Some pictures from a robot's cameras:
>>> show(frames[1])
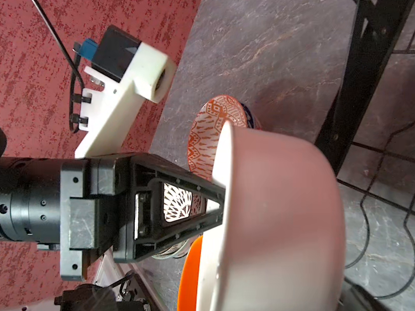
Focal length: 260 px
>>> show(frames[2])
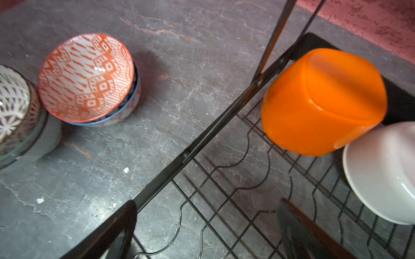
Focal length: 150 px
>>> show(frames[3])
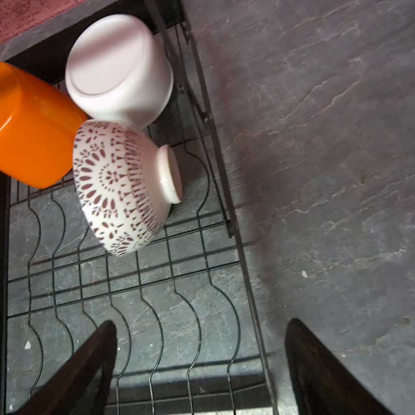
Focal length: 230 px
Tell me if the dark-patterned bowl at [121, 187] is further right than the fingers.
no
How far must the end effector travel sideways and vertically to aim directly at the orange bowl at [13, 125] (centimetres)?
16.8 cm to the left, 4.9 cm up
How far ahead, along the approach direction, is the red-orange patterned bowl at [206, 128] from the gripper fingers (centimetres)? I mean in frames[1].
30.6 cm
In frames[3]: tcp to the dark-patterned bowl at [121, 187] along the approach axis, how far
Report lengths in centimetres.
8.8 cm
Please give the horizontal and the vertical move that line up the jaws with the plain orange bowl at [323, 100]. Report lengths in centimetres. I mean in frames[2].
11.6 cm to the right, 4.5 cm up
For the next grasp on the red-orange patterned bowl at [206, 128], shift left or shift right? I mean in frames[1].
left
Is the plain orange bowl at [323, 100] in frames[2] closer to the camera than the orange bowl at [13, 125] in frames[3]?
yes
